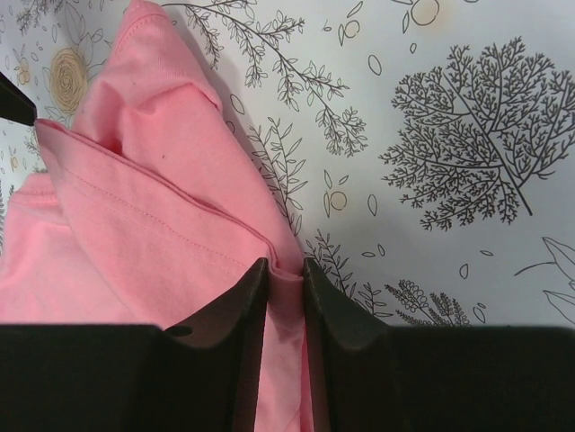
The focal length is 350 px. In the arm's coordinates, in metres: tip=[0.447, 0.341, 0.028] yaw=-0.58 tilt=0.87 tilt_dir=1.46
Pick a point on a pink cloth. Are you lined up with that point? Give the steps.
Pink cloth: at (153, 211)
Spot straight below the gripper: (284, 265)
Error right in the image: about -0.062 m
Error up in the image: about 0.020 m
Image right, in the arm's axes = (cos(yaw), sin(yaw)) = (cos(-0.58), sin(-0.58)) = (0.836, -0.548)
Image up, in the arm's axes = (-sin(yaw), cos(yaw)) = (0.548, 0.836)
Move = error right * image right + error up * image up = -0.062 * (0.836, -0.548) + 0.020 * (0.548, 0.836) = (-0.041, 0.051) m
Target = tip + move = (0.447, 0.341) + (-0.041, 0.051) = (0.406, 0.392) m
Distance to move = sqrt((-0.041)^2 + 0.051^2) = 0.065 m
Lined up (within 0.02 m)? 0.065 >= 0.02, so no
